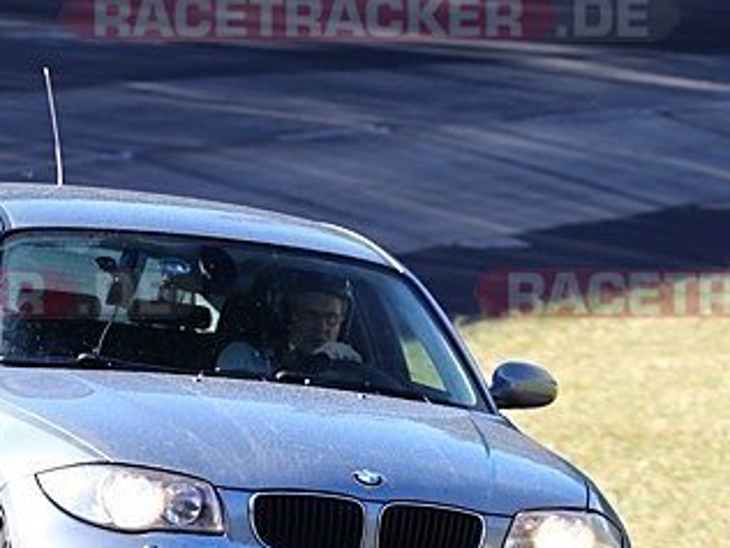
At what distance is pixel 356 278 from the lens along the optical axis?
20111 mm

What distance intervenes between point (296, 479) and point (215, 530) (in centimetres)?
30

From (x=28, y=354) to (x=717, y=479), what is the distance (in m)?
10.7

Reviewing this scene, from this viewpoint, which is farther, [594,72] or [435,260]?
[594,72]

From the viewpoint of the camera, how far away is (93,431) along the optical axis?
57.1 ft

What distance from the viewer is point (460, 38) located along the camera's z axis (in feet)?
184

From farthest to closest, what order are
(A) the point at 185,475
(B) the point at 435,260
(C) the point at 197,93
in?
(C) the point at 197,93, (B) the point at 435,260, (A) the point at 185,475

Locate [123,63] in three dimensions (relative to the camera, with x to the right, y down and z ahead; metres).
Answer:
(-1.88, -1.64, 51.30)

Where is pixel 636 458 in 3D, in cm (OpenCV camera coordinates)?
(126, 86, 3045)

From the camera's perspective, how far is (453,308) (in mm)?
38907

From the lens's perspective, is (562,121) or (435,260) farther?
(562,121)

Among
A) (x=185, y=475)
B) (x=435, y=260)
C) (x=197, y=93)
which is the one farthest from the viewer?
(x=197, y=93)

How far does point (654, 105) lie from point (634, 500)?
907 inches

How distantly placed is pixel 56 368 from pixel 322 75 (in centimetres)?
3317

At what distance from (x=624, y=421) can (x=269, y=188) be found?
36.6 feet

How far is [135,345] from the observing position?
1909 centimetres

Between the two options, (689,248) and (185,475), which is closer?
(185,475)

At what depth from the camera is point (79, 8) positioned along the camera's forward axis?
54623 millimetres

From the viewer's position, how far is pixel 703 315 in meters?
39.0

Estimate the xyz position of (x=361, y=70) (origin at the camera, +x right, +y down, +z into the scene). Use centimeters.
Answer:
(-3, -162, 5234)

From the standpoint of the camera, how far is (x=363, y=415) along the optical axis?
1829 centimetres

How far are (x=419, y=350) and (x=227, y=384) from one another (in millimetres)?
1662

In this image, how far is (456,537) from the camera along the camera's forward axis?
57.1ft
